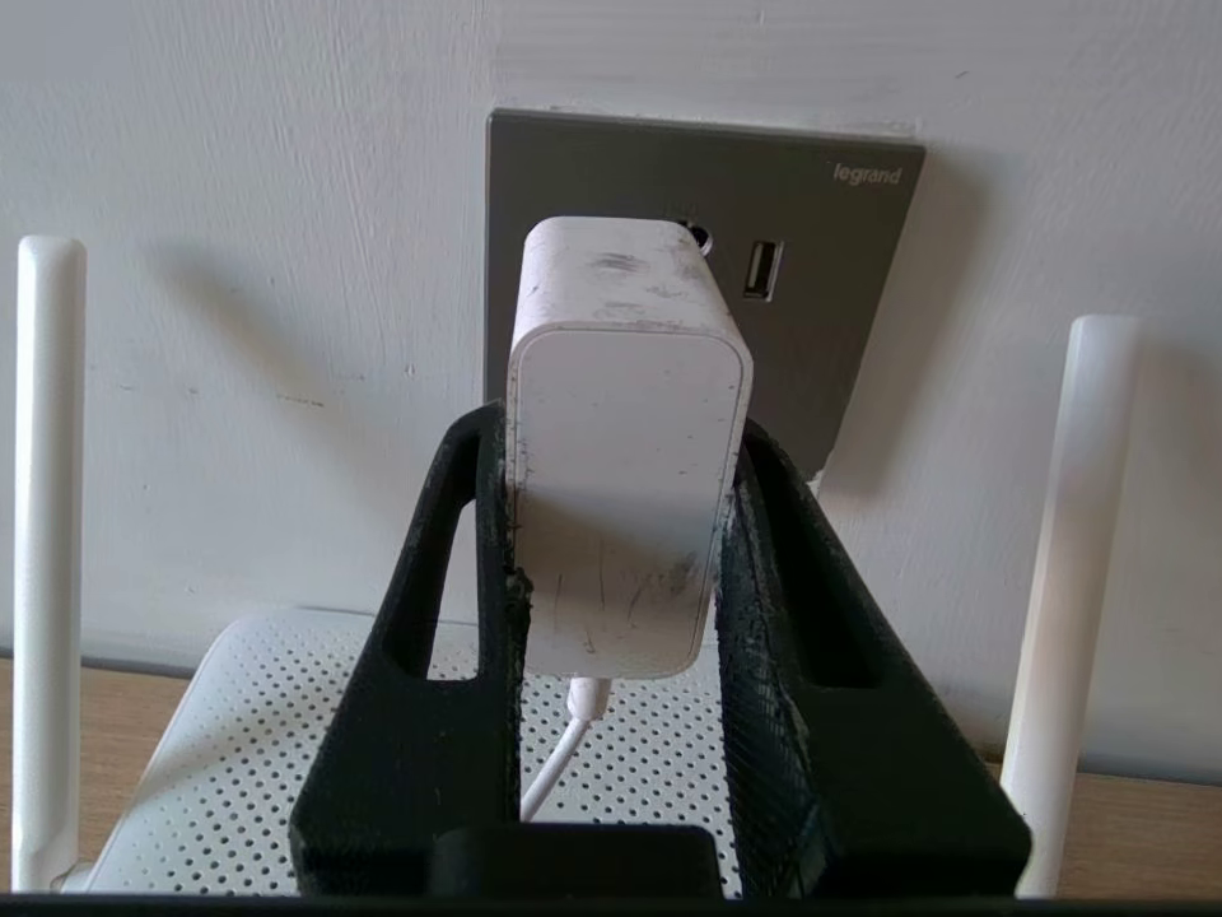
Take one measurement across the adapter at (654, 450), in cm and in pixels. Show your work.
Real span ≈ 2.9 cm
Endpoints: (508, 442), (734, 455)
Span in the image = √((734 − 508)² + (455 − 442)²) = 226 px
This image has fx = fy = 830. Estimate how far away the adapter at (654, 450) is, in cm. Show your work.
Depth = focal length × real span ÷ span in the image = 830 × 2.9 ÷ 226 = 10.7 cm
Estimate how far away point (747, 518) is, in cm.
10.1
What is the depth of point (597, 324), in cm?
9.6
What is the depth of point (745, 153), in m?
0.161
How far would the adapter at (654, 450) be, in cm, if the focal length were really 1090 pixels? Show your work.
Depth = focal length × real span ÷ span in the image = 1090 × 2.9 ÷ 226 = 14.0 cm
